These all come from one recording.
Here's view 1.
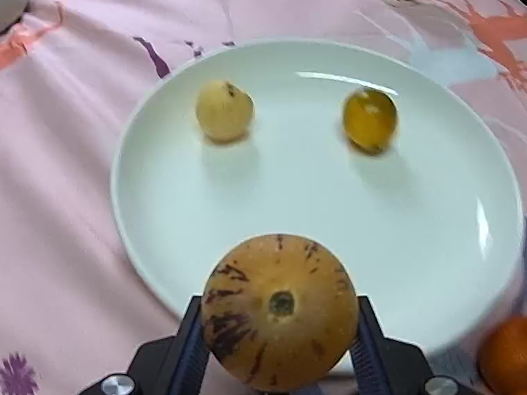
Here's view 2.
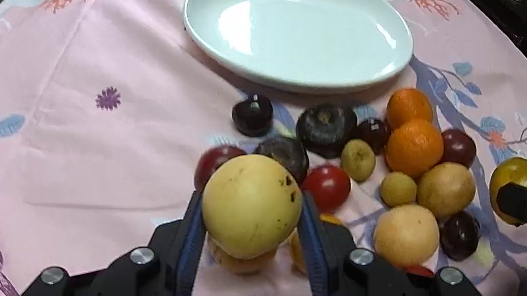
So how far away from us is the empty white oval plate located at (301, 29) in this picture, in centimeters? 33.8 cm
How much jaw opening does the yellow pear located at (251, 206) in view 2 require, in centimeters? 3.5 cm
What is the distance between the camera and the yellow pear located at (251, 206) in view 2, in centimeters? 9.6 cm
